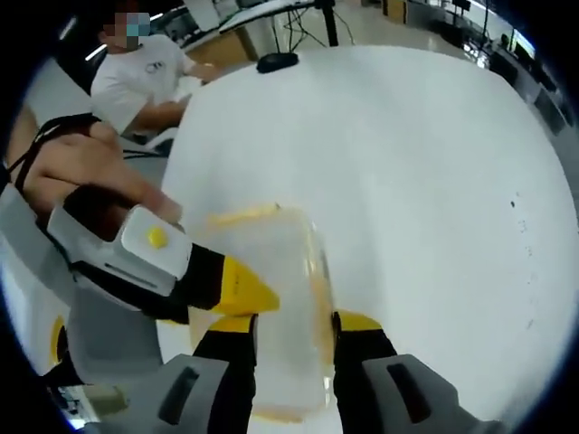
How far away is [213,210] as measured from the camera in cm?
24.9

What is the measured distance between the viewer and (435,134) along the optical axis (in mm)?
204

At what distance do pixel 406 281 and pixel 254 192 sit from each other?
0.208 m

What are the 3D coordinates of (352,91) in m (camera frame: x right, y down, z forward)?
(0.103, -0.224, 0.260)

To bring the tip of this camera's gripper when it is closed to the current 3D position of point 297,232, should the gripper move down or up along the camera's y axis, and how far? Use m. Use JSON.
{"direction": "up", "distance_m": 0.044}

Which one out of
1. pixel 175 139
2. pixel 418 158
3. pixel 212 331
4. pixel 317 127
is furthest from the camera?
pixel 175 139

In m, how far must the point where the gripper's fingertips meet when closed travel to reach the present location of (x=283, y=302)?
0.074

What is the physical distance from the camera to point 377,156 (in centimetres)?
21.5

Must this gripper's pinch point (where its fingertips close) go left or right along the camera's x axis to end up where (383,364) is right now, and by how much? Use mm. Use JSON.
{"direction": "right", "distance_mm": 21}

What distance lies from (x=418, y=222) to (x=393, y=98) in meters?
0.220

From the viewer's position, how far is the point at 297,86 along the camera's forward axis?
0.962 feet

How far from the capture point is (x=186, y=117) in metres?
0.358

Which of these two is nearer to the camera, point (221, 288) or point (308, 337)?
point (221, 288)

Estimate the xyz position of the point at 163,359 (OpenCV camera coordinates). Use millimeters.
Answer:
(-214, 228, 202)

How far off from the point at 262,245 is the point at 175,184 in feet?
0.675

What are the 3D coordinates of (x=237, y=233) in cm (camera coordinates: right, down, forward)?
(-6.7, 1.4, 22.9)

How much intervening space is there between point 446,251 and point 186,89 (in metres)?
0.911

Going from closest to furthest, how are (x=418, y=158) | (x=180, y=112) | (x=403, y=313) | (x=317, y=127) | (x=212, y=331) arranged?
(x=212, y=331) < (x=403, y=313) < (x=418, y=158) < (x=317, y=127) < (x=180, y=112)

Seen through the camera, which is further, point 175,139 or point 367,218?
point 175,139

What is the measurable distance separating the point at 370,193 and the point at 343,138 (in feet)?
0.285

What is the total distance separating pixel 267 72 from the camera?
33.5cm

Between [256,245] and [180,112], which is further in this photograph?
[180,112]

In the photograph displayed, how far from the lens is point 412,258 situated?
173 millimetres

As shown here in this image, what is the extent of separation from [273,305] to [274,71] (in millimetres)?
450

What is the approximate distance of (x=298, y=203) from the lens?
221 mm

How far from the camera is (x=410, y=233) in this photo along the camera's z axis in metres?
0.181

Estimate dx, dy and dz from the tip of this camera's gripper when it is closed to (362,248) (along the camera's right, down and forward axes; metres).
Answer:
(0.062, -0.029, 0.062)
